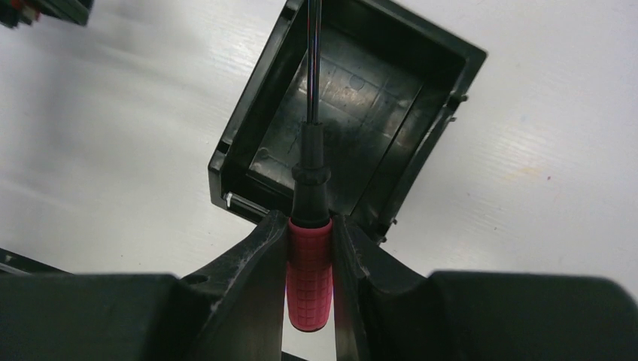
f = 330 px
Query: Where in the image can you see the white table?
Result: x=113, y=150
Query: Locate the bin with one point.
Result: x=248, y=112
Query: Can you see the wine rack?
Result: no
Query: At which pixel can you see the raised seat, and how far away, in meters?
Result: I don't see any raised seat in this image.
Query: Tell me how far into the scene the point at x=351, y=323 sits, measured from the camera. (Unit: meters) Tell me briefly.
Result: Roughly 0.079 m from the viewpoint.
